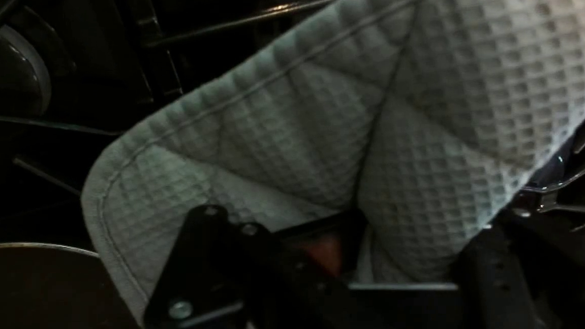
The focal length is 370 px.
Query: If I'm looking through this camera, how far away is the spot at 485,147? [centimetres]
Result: roughly 9.3cm
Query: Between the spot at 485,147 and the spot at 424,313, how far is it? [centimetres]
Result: roughly 4.3cm
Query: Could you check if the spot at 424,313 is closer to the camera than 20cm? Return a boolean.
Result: true
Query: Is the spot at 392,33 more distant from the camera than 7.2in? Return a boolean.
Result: false
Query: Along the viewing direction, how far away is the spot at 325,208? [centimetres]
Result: roughly 13.0cm
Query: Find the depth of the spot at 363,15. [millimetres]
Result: roughly 90mm
